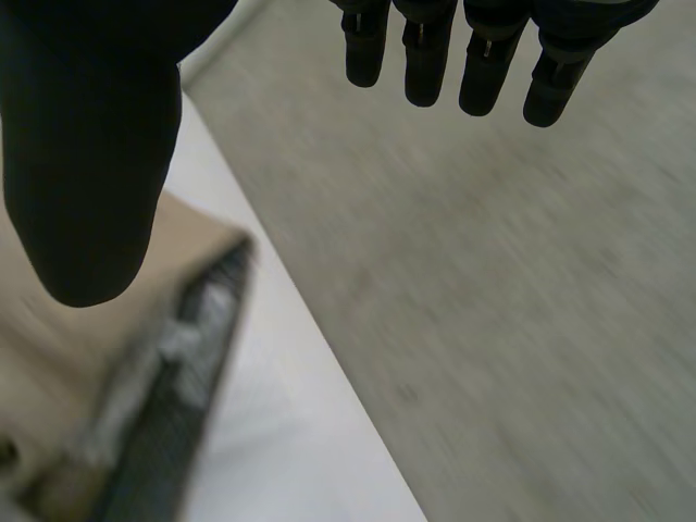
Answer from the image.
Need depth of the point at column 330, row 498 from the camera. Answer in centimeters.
Somewhere near 45.6 cm.
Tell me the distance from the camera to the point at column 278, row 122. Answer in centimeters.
About 80.3 cm.
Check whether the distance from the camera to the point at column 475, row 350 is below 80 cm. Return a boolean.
True
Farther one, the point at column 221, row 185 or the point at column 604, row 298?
The point at column 221, row 185 is further.
